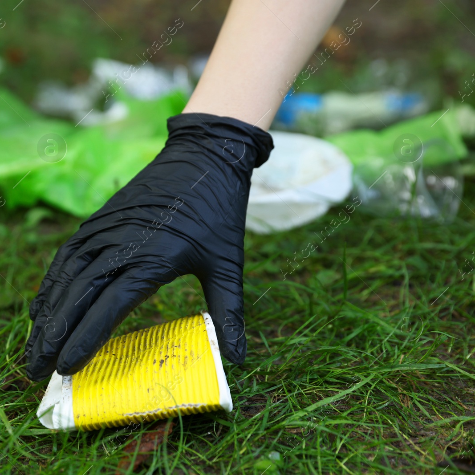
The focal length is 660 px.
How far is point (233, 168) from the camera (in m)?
0.423
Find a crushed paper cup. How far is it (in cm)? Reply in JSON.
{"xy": [143, 379], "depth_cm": 35.7}
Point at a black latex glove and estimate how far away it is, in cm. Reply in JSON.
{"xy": [154, 245], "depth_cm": 38.6}
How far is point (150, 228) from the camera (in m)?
0.393
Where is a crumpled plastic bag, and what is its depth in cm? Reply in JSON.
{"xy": [4, 157], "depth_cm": 64.5}
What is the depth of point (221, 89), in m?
0.426
